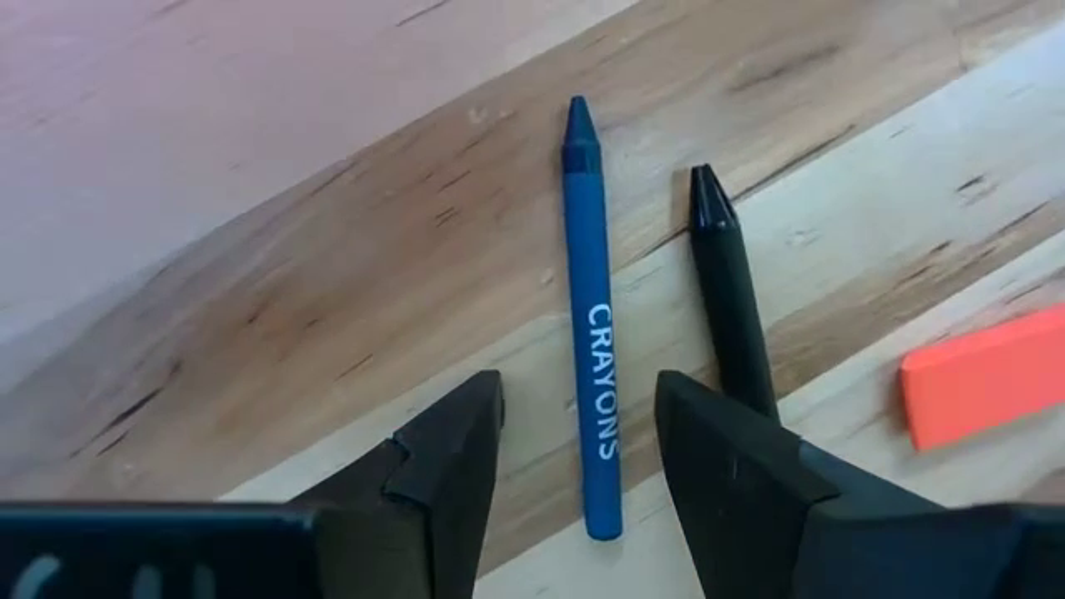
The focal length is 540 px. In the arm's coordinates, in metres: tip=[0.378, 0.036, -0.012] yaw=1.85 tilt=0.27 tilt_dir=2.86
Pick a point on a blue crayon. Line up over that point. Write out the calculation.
Blue crayon: pixel (586, 333)
Spot straight below the gripper: (586, 398)
Error right in the picture ≈ 0.000 m
Error up in the picture ≈ 0.014 m
Picture right, in the arm's axes = (cos(yaw), sin(yaw)) = (cos(1.85), sin(1.85)) = (-0.276, 0.961)
Picture up, in the arm's axes = (-sin(yaw), cos(yaw)) = (-0.961, -0.276)
Move = error right × picture right + error up × picture up = 0.000 × (-0.276, 0.961) + 0.014 × (-0.961, -0.276) = (-0.013, -0.004) m
Target = tip + move = (0.378, 0.036) + (-0.013, -0.004) = (0.365, 0.032) m
Length of the move = √((-0.013)² + (-0.004)²) = 0.014 m
Lined up already (within 0.02 m)? 0.014 < 0.02, so yes
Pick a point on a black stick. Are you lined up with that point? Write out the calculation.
Black stick: pixel (724, 273)
Spot straight below the gripper: (586, 398)
Error right in the picture ≈ 0.028 m
Error up in the picture ≈ 0.025 m
Picture right, in the arm's axes = (cos(yaw), sin(yaw)) = (cos(1.85), sin(1.85)) = (-0.276, 0.961)
Picture up, in the arm's axes = (-sin(yaw), cos(yaw)) = (-0.961, -0.276)
Move = error right × picture right + error up × picture up = 0.028 × (-0.276, 0.961) + 0.025 × (-0.961, -0.276) = (-0.032, 0.020) m
Target = tip + move = (0.378, 0.036) + (-0.032, 0.020) = (0.346, 0.056) m
Length of the move = √((-0.032)² + 0.020²) = 0.038 m
Lined up (within 0.02 m)? 0.038 ≥ 0.02, so no
